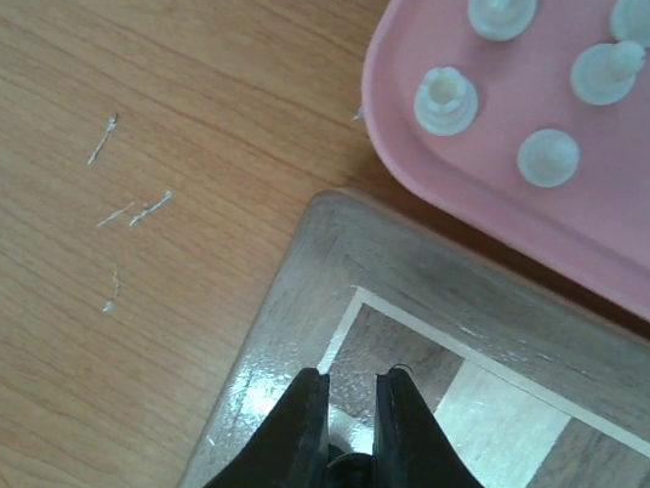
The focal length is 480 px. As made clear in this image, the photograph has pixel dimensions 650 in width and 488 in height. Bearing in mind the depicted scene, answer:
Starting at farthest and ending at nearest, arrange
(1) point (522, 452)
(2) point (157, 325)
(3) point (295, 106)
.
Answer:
(2) point (157, 325) > (3) point (295, 106) > (1) point (522, 452)

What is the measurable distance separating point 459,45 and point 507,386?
93mm

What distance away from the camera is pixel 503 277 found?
117mm

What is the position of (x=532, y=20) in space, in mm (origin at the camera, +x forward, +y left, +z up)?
(124, -57, 61)

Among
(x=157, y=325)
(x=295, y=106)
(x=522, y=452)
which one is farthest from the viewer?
(x=157, y=325)

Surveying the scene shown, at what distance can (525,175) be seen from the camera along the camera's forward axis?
128 mm

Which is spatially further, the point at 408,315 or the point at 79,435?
the point at 79,435

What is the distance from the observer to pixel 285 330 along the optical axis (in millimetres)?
134

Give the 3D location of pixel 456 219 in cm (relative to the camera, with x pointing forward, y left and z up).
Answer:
(13.9, -3.9, 0.7)

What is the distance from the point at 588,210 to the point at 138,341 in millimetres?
156

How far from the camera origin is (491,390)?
12.0 cm

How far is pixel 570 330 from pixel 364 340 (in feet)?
0.170

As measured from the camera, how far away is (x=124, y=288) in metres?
0.177

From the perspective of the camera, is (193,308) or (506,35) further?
(193,308)

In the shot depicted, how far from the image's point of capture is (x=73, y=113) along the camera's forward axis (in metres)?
0.173

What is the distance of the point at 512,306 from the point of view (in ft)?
0.381

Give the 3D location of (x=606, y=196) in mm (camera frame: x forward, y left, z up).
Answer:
(126, -78, 13)

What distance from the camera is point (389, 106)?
5.24 inches

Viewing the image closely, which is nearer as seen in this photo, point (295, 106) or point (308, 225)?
point (308, 225)

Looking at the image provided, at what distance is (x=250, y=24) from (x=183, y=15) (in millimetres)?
24

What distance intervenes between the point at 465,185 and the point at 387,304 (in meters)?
0.041

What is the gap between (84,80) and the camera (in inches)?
6.68

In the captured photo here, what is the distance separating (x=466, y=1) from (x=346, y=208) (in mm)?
67
